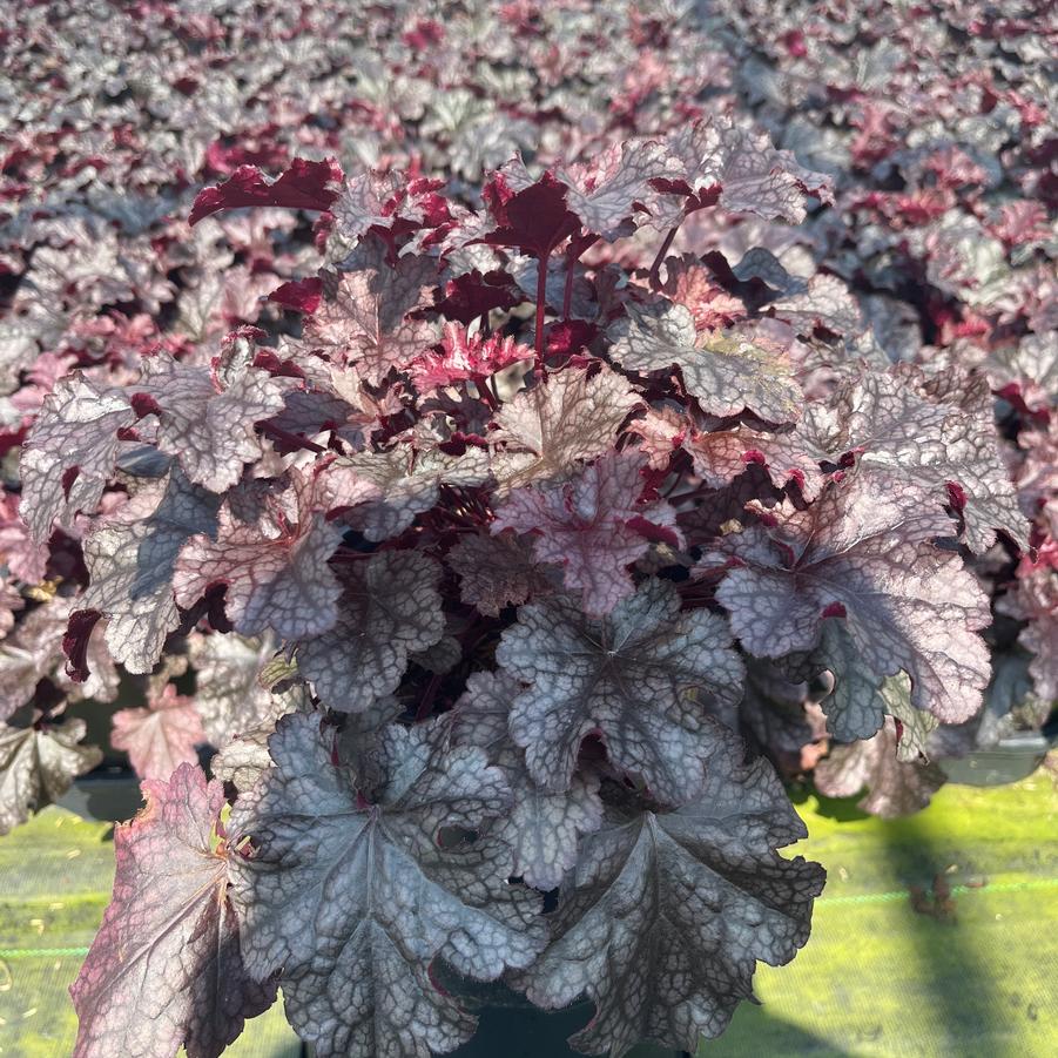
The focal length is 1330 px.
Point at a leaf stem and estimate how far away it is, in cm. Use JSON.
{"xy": [540, 307], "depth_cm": 54.1}
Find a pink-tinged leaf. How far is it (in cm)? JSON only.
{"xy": [679, 910], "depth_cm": 49.1}
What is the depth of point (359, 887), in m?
0.469
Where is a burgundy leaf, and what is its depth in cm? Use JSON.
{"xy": [273, 191], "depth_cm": 53.9}
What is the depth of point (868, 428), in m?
0.534
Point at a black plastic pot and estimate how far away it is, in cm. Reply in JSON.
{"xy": [523, 1023], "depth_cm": 57.3}
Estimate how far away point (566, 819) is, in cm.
46.9
